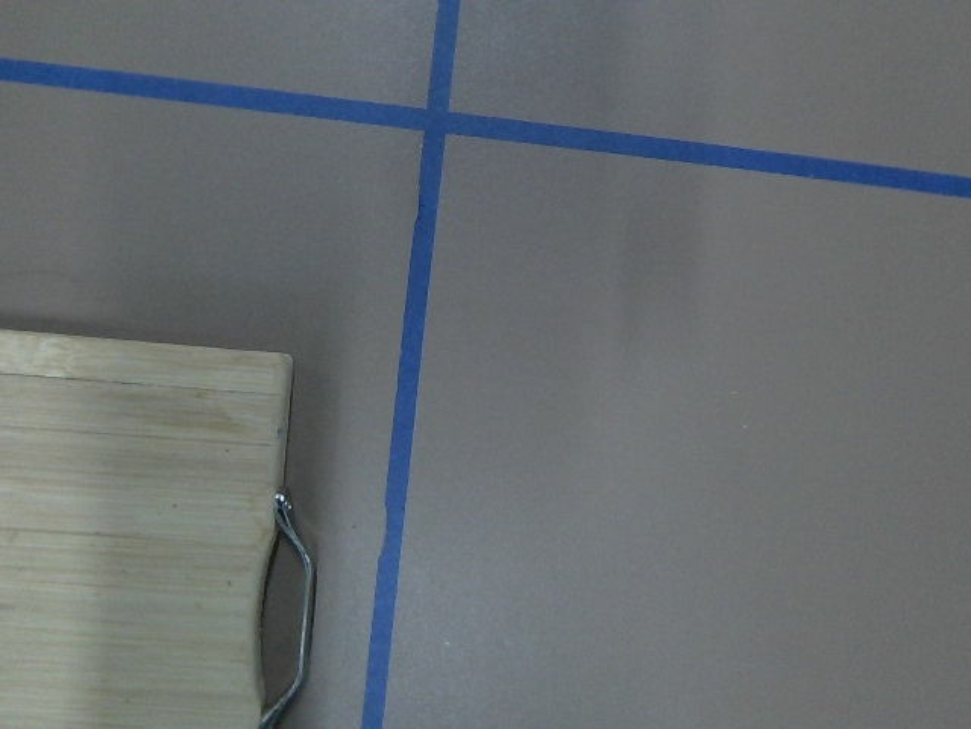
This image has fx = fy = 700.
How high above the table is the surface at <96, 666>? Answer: roughly 1.8 cm
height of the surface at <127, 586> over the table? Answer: roughly 1.9 cm
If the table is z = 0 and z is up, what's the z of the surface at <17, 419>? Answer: roughly 1.8 cm
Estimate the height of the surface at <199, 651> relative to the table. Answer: roughly 1.9 cm
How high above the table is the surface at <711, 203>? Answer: roughly 0.0 cm
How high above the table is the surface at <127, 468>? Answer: roughly 1.9 cm
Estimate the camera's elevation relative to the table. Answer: roughly 33.8 cm
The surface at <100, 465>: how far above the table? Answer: roughly 1.9 cm
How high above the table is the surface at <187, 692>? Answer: roughly 1.9 cm
